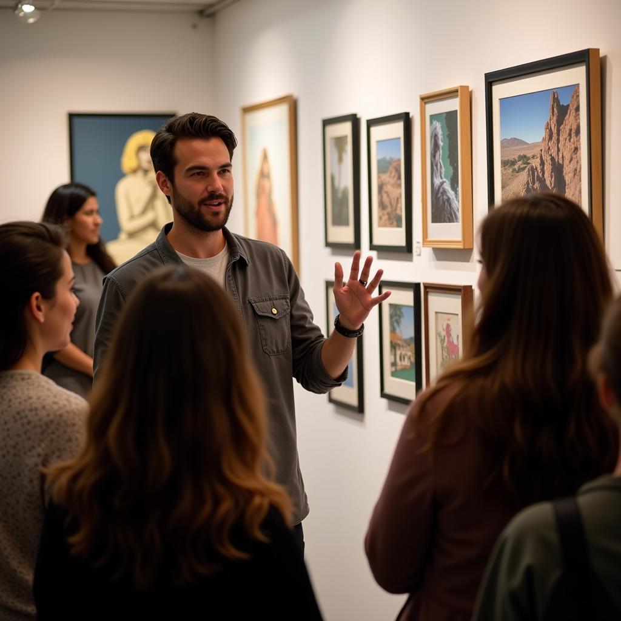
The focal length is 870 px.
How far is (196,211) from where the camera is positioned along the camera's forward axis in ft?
8.77

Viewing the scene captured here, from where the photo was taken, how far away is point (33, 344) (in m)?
1.72

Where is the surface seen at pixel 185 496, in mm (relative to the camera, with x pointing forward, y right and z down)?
(1266, -182, 269)

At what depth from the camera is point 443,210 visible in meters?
3.37

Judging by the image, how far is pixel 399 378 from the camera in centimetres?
380

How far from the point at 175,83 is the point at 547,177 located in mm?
3808

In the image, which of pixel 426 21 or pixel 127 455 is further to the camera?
pixel 426 21

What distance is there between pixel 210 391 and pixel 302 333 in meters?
1.51

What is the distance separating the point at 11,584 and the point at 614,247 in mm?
1852

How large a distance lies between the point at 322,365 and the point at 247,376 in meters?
1.34

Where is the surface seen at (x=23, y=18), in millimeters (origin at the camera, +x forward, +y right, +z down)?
(4773, -1567, -1597)

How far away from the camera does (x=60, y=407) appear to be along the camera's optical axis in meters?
1.64

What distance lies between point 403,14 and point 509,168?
108cm

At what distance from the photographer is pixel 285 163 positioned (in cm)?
484

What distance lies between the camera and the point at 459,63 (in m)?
3.28

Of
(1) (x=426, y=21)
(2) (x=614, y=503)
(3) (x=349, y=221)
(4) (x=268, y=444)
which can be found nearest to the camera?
(2) (x=614, y=503)

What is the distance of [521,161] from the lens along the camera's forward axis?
2.90m

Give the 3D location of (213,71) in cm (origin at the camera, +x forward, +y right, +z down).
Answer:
(606, -67, -166)

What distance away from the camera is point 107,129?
5867 mm

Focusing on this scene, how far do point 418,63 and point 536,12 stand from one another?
78cm

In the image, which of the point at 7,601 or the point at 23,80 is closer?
the point at 7,601

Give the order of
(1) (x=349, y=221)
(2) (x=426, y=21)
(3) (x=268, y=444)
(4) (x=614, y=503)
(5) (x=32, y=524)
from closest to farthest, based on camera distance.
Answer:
1. (4) (x=614, y=503)
2. (5) (x=32, y=524)
3. (3) (x=268, y=444)
4. (2) (x=426, y=21)
5. (1) (x=349, y=221)

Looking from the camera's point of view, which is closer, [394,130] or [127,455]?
[127,455]
